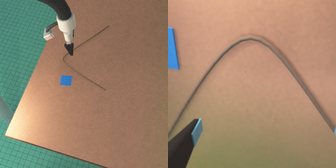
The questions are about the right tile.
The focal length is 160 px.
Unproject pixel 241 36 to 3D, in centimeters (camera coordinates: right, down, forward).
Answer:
(-1.0, -4.8, 15.7)

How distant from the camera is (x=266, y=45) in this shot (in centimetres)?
15.5

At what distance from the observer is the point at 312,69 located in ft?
0.539

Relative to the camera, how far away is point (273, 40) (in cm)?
15.6

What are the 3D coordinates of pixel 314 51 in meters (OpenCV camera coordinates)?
(0.063, -0.032, 0.154)

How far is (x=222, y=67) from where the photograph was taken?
18.3 cm

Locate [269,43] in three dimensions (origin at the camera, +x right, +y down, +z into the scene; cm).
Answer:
(1.7, -4.0, 15.4)

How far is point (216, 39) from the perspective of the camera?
0.166 meters

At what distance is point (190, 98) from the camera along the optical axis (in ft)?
0.702

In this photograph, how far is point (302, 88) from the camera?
0.179 meters

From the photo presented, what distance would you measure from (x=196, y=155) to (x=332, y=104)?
256mm

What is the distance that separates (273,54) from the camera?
0.163 m

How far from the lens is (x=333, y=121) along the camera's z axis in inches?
7.74
